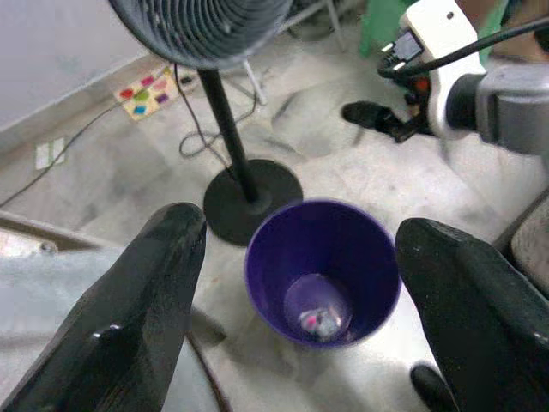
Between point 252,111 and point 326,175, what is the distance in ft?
1.143

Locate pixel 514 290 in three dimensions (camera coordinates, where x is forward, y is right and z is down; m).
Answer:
(0.064, 0.043, 0.015)

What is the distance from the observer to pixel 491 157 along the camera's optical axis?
3.384ft

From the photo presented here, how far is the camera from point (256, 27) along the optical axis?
0.473m

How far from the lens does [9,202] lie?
1.057m

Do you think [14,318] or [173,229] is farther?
[14,318]

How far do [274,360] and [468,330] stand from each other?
0.819 metres

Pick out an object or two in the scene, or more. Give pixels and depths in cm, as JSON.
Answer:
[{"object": "bin", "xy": [322, 273], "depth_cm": 86.9}]

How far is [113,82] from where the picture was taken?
1240 mm

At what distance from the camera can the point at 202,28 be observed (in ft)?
1.436

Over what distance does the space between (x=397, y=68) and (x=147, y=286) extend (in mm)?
275

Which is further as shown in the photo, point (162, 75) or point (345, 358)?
point (162, 75)

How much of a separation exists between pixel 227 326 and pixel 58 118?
925mm

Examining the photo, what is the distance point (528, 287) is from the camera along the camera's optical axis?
6.5cm

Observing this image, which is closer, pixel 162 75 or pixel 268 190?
pixel 268 190

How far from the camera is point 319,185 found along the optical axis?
1014mm

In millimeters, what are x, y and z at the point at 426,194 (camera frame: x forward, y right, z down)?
(985, 414, -36)

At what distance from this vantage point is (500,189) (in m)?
0.981
